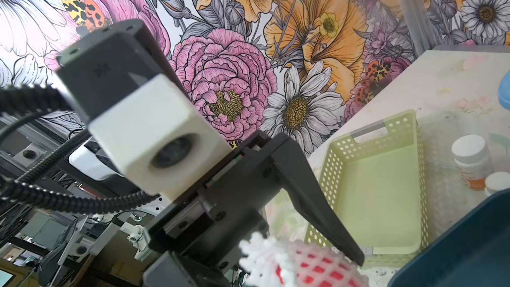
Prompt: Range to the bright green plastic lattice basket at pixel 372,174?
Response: I'd estimate 20.9 inches.

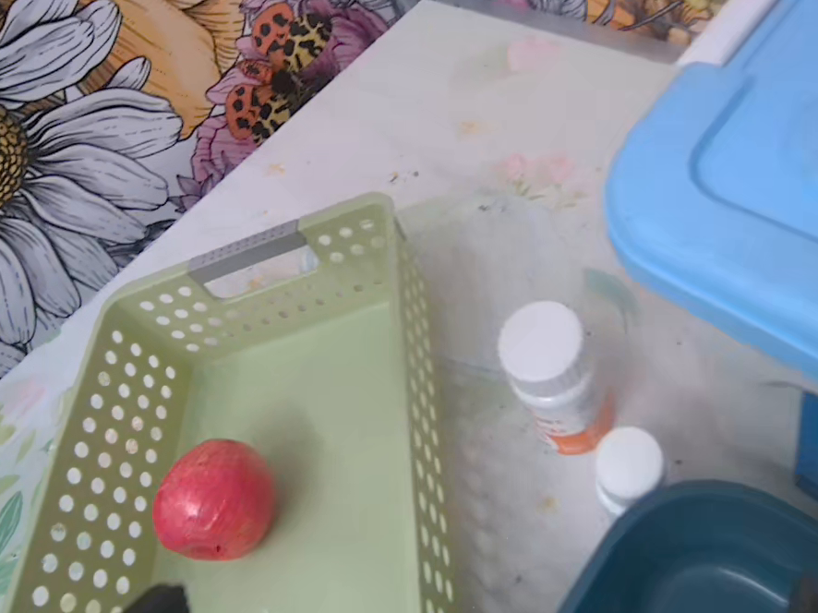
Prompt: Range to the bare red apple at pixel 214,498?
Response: I'd estimate 13.1 inches.

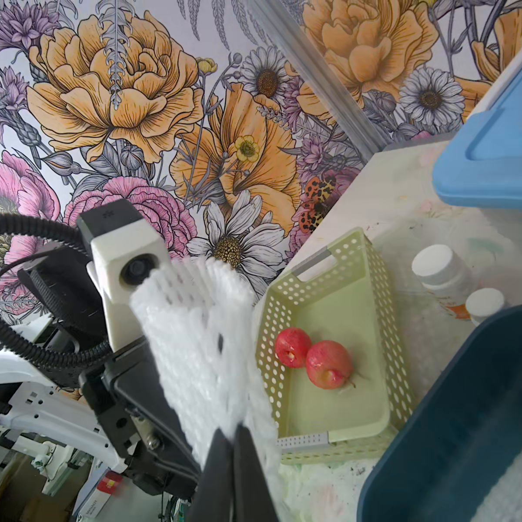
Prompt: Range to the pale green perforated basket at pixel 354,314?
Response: I'd estimate 18.4 inches.

